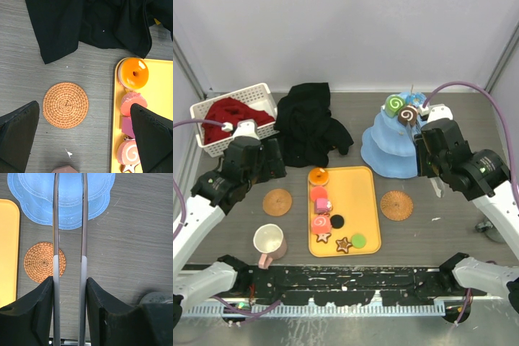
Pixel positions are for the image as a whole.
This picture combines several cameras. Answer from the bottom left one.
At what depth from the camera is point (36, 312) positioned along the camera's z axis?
71mm

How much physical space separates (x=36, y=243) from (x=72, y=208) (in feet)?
0.425

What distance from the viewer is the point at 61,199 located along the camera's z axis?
28.9 cm

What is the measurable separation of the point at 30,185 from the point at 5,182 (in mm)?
154

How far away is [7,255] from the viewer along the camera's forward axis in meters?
0.376

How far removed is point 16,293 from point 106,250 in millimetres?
260

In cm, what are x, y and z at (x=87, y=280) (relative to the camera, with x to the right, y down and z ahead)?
(0.0, 1.8, 13.3)

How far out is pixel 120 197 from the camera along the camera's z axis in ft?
1.418

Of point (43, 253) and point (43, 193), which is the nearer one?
point (43, 193)

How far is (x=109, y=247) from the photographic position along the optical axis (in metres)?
0.430

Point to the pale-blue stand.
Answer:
(29, 194)

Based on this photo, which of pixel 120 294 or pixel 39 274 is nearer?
pixel 39 274

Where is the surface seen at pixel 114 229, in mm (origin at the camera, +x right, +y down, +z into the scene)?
(75, -81, 431)

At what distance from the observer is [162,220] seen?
0.458 metres

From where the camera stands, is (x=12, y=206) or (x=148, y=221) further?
(x=148, y=221)

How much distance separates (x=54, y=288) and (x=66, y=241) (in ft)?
0.963

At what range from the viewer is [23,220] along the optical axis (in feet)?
1.261

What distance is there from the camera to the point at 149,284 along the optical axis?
45.6 centimetres
